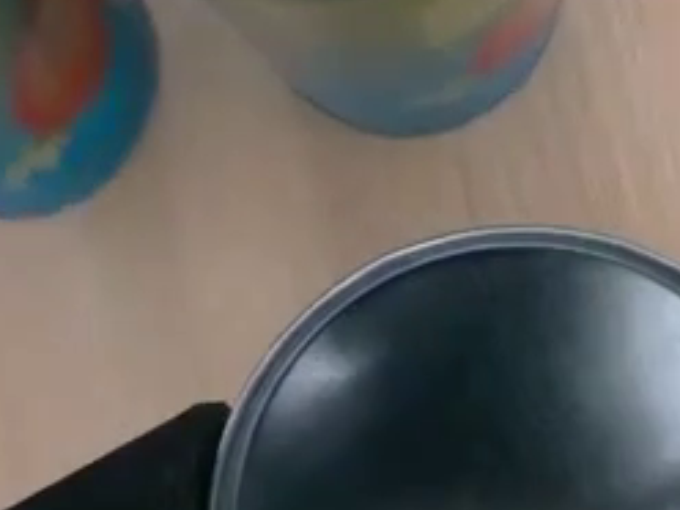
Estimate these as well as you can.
point (x=401, y=294) depth from viewpoint: 98 mm
point (x=574, y=434) distance from lens: 91 mm
point (x=593, y=281) vs point (x=538, y=168) nearer: point (x=593, y=281)
distance point (x=634, y=393) to point (x=401, y=294): 27 mm
estimated depth of point (x=634, y=393): 91 mm
measured depth of point (x=141, y=349): 357 mm
